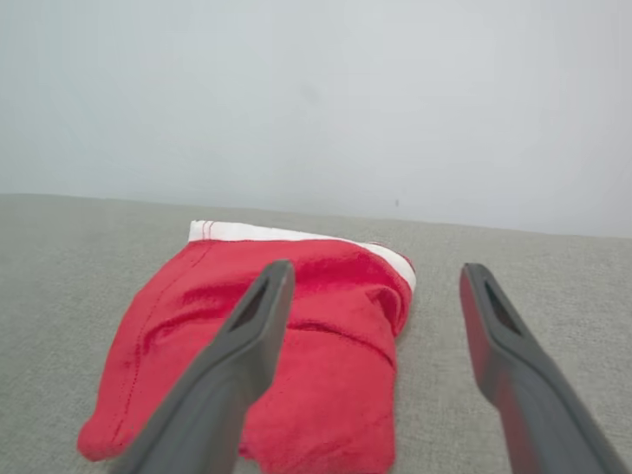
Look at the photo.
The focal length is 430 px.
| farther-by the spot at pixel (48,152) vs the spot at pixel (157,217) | 17.2 inches. |
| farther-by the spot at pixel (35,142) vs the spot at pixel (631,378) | 26.8 inches. |
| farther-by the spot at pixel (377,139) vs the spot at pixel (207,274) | 15.2 inches. |
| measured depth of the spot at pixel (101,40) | 28.5 inches. |
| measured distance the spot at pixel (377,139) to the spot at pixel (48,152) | 26.4 inches. |
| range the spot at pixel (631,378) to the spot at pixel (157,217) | 17.0 inches. |
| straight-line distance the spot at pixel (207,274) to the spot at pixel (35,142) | 33.1 inches. |
